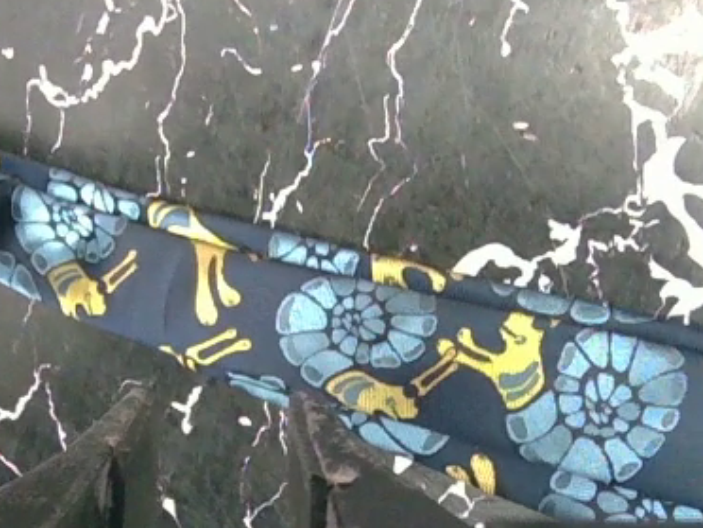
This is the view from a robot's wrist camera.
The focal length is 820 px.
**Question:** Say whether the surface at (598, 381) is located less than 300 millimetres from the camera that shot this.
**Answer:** yes

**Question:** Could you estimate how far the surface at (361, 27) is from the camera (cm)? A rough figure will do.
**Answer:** around 21 centimetres

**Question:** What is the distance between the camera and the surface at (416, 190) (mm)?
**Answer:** around 209 millimetres

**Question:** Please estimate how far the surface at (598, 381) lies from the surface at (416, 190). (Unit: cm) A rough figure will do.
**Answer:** around 6 centimetres

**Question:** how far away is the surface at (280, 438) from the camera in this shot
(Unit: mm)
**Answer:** around 233 millimetres

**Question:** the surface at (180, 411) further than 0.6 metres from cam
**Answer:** no

